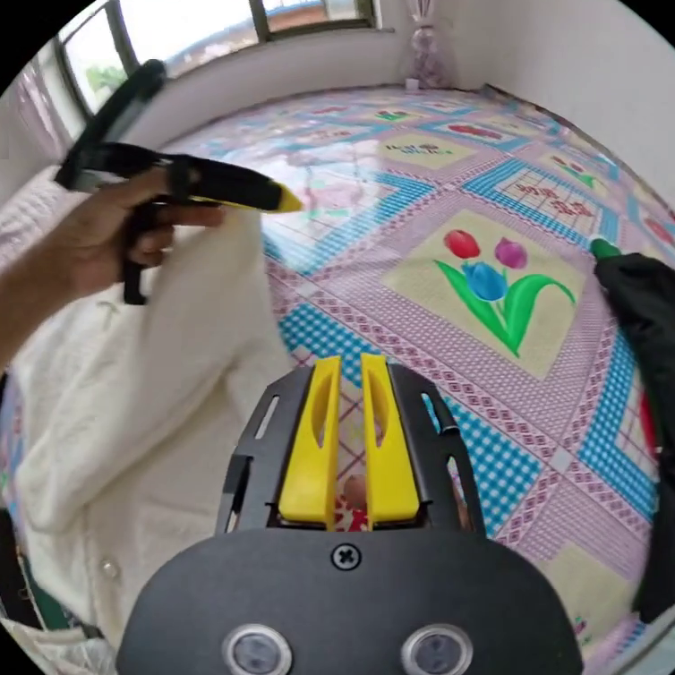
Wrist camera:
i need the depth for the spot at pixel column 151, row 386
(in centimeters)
18.8 centimeters
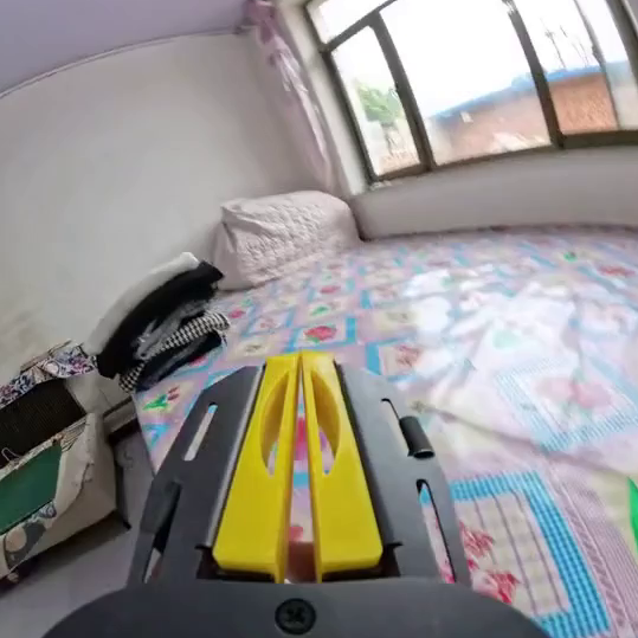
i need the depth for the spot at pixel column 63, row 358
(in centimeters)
201.0 centimeters
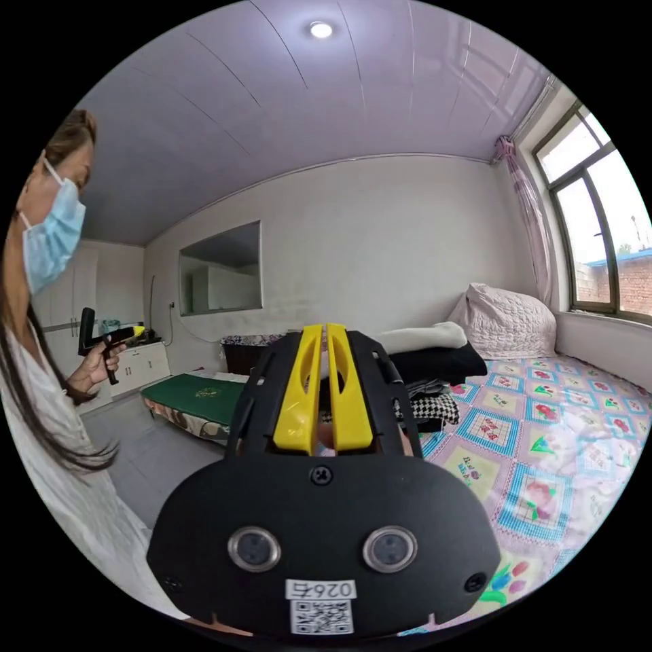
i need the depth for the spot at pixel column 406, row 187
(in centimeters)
158.2 centimeters
